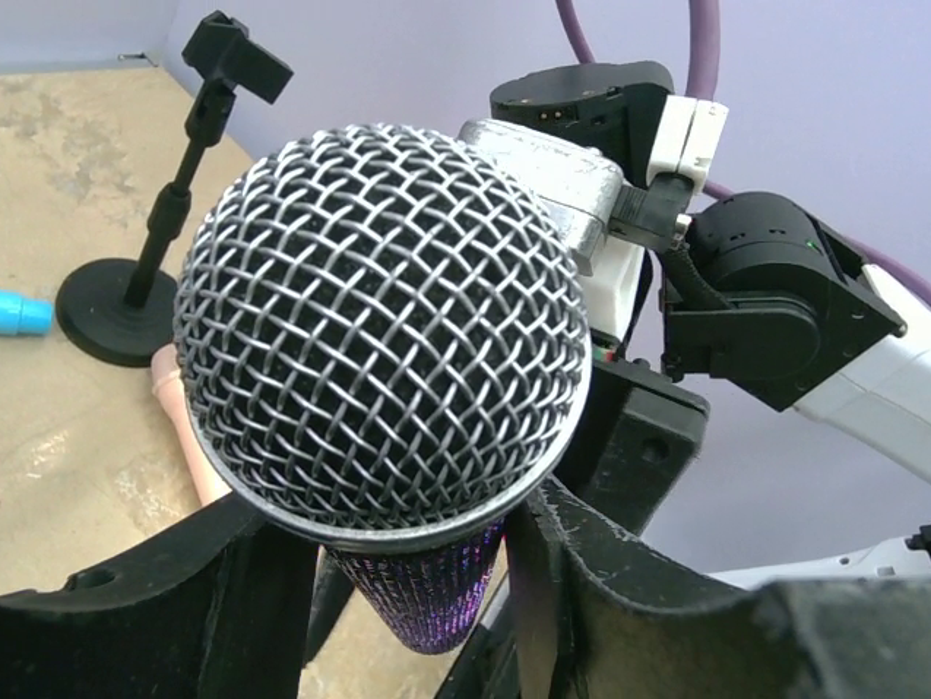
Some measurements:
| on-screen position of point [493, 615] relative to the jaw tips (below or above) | Below. |
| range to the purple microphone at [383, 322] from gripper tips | 8.3 cm. |
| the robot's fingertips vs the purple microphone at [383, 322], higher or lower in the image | Lower. |
